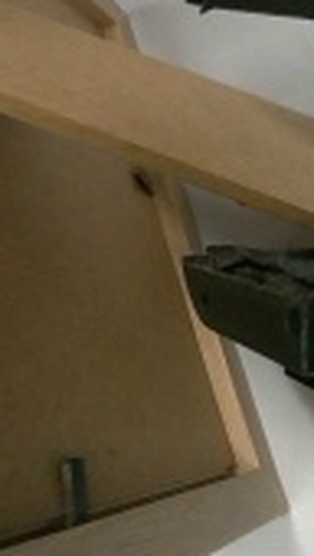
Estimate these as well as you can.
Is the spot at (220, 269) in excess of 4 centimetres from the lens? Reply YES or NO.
YES

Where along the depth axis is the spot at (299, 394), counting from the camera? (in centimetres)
14.0 centimetres

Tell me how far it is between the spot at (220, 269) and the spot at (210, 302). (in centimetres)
0.5 centimetres

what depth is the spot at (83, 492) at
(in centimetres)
9.6 centimetres

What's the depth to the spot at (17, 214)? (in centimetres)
9.7 centimetres

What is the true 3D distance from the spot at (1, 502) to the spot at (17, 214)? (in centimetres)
3.6 centimetres

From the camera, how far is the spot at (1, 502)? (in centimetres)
8.5 centimetres

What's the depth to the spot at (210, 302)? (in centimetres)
9.7 centimetres

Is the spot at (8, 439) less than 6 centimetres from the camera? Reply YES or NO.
NO

